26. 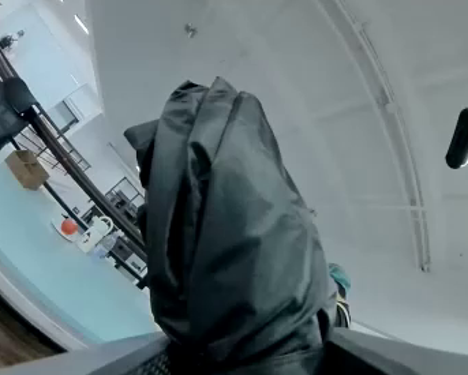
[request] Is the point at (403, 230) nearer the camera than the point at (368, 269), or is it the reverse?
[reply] point at (403, 230)
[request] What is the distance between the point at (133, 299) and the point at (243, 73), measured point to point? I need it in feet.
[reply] 11.3
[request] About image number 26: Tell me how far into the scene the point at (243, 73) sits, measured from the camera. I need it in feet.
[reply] 10.7
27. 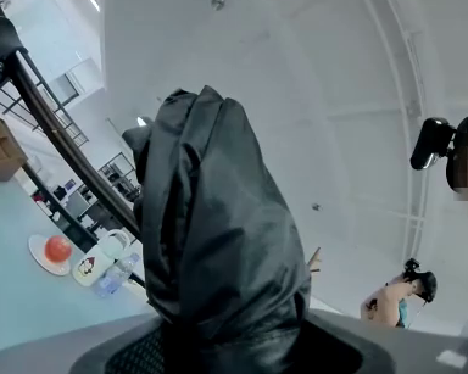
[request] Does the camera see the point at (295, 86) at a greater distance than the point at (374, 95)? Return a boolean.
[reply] True
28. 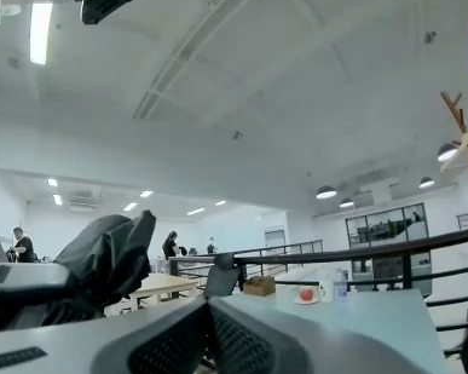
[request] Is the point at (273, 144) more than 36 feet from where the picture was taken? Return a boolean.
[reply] False
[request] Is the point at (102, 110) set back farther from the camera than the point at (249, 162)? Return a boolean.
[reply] False
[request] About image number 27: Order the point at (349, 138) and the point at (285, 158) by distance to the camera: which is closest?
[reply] point at (349, 138)
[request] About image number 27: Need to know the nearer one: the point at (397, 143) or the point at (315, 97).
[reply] point at (397, 143)
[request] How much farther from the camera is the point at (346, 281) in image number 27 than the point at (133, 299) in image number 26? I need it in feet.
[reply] 6.6
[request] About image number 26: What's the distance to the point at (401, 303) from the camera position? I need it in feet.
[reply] 7.5
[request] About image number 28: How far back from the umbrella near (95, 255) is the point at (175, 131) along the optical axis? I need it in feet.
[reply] 10.6
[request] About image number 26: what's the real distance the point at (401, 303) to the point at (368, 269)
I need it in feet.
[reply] 2.9
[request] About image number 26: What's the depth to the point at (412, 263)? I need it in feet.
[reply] 8.6
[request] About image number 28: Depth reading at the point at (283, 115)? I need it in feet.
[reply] 12.1
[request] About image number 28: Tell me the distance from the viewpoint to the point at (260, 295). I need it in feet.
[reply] 3.8
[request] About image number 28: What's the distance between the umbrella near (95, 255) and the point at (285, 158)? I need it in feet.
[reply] 17.8
